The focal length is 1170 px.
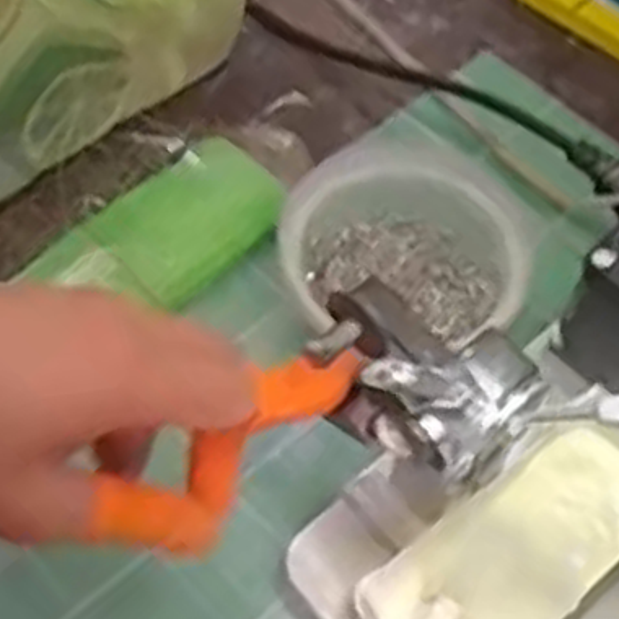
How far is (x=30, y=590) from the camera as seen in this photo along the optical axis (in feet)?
1.441

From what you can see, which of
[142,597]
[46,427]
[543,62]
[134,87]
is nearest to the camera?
[46,427]

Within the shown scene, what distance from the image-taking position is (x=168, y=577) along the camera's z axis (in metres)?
0.444

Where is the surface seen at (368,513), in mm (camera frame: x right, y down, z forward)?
(21, 74, 434)

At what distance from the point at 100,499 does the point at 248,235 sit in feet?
0.642

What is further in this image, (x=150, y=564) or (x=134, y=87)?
(x=134, y=87)

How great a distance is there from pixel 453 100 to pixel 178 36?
13.8cm

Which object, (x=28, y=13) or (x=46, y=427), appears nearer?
(x=46, y=427)

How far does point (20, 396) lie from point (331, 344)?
0.098 metres

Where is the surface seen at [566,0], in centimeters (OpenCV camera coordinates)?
(12.8, -15.6, 60.8)

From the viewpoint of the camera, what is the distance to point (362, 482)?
44.0cm

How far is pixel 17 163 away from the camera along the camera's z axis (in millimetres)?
524

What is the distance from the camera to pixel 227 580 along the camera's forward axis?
44.6 cm

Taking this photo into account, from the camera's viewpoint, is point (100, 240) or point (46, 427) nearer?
point (46, 427)

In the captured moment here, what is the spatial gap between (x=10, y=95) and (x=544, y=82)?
10.54 inches

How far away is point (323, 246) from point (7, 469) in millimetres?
212

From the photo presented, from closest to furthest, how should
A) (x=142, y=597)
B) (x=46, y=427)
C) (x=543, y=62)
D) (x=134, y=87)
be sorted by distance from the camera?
1. (x=46, y=427)
2. (x=142, y=597)
3. (x=134, y=87)
4. (x=543, y=62)

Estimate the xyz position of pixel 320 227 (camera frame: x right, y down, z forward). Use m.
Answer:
(0.004, -0.035, 0.499)

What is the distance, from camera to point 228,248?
20.34 inches

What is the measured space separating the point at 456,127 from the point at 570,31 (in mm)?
93

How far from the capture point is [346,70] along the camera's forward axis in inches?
23.41

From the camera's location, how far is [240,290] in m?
0.519

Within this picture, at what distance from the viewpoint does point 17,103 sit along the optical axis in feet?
1.659
